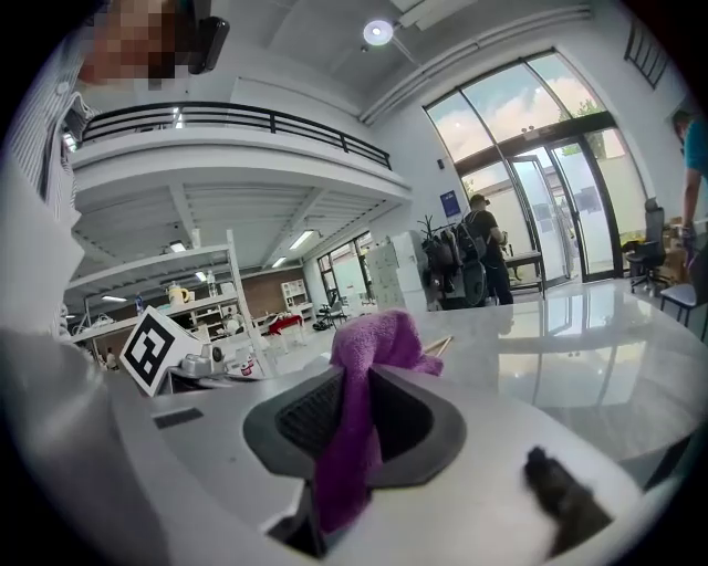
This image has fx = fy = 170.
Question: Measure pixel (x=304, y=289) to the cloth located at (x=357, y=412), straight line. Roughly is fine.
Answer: 19 ft

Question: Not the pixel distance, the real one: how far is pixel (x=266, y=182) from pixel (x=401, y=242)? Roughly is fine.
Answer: 9 ft

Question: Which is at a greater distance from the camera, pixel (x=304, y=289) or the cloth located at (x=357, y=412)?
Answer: pixel (x=304, y=289)

